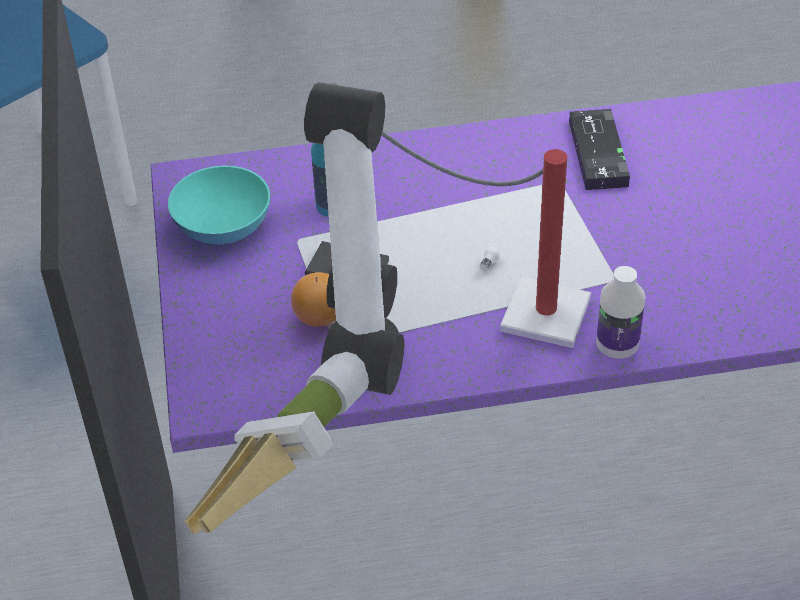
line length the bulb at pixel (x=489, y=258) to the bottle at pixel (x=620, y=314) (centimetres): 25
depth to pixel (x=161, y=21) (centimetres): 399
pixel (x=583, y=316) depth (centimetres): 202
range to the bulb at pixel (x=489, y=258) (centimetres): 209
